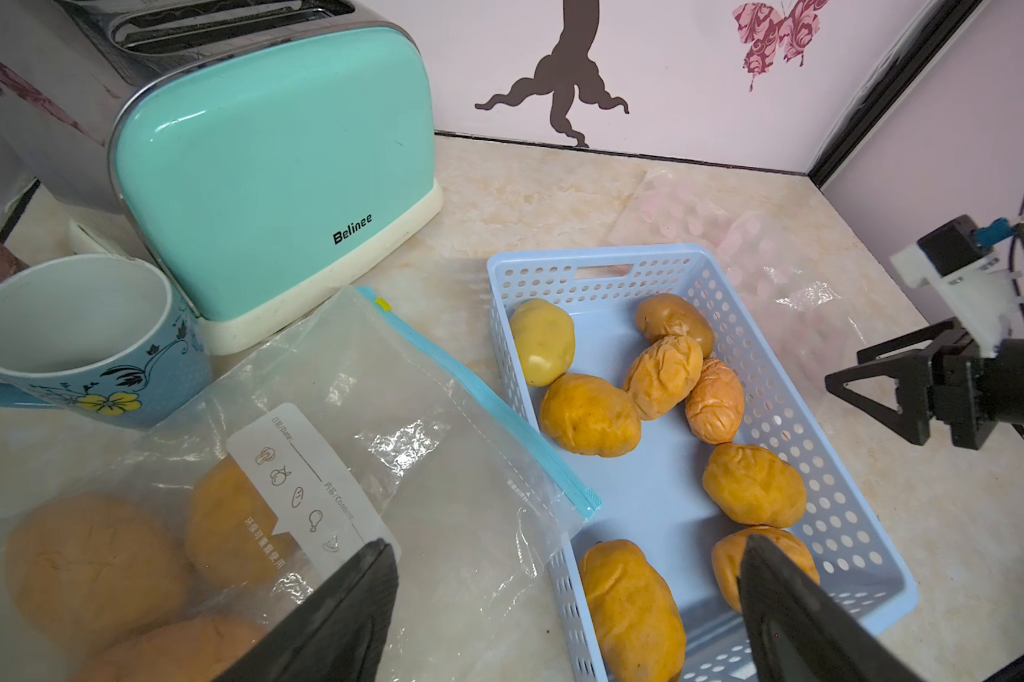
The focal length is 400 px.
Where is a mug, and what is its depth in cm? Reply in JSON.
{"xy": [95, 342], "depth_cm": 24.7}
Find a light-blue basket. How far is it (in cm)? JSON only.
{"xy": [657, 509], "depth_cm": 35.3}
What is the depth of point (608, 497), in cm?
34.6
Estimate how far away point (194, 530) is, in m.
0.231
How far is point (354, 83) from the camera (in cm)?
28.9
